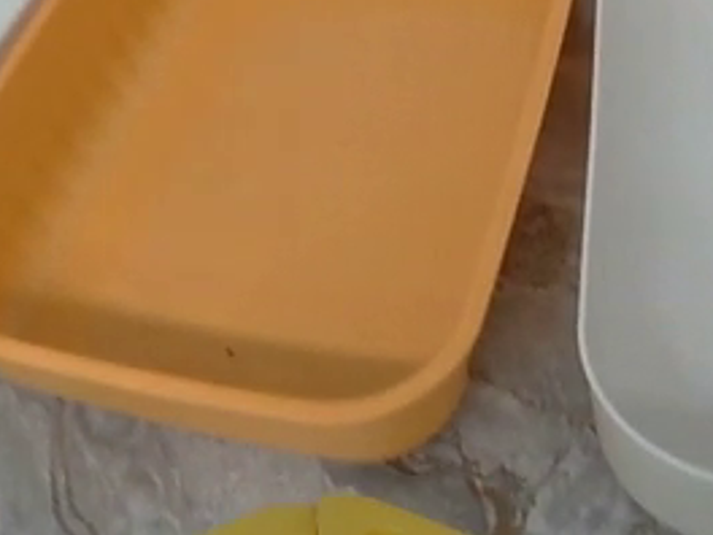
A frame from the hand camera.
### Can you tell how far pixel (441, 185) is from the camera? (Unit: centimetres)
47.9 centimetres.

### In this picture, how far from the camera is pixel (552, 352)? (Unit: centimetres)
43.2 centimetres.

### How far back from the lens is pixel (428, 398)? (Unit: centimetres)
35.7 centimetres.

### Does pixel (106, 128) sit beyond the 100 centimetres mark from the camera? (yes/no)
No.

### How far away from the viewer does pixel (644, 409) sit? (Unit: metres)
0.405 metres.

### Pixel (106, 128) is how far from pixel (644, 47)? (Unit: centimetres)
26.8 centimetres.

